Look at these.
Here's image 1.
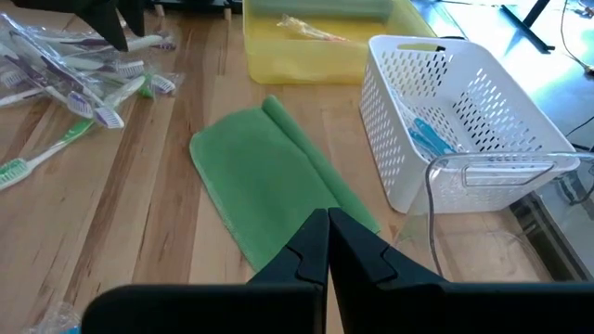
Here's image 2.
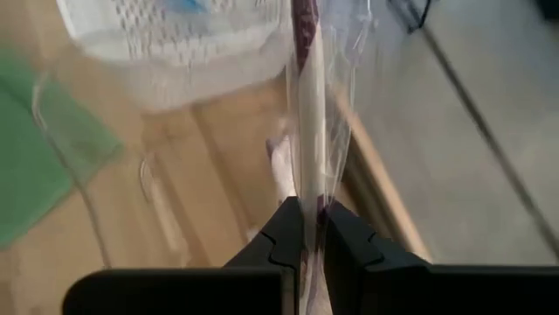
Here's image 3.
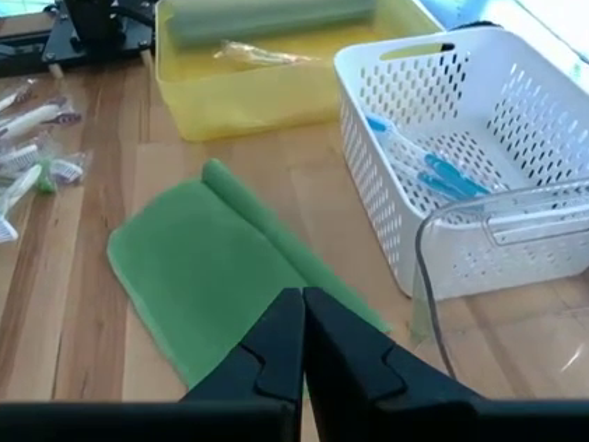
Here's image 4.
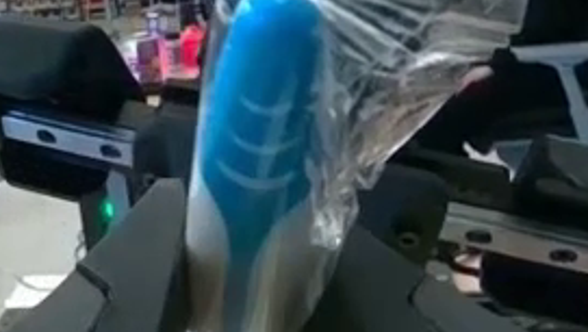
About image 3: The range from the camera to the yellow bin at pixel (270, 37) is 53.1 cm.
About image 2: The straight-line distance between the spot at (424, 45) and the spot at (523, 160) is 79.5 cm.
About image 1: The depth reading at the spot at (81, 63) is 32.8 cm.
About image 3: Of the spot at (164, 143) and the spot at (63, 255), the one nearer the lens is the spot at (63, 255).
